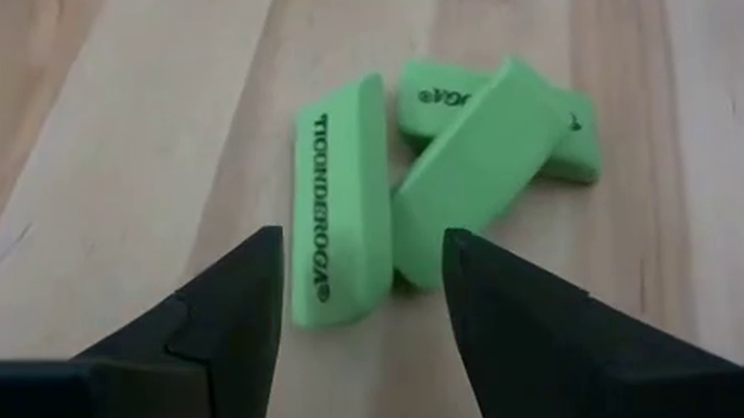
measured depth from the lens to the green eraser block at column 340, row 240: 4.4 inches
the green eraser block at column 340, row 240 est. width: 0.8 inches
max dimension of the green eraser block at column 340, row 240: 2.0 inches
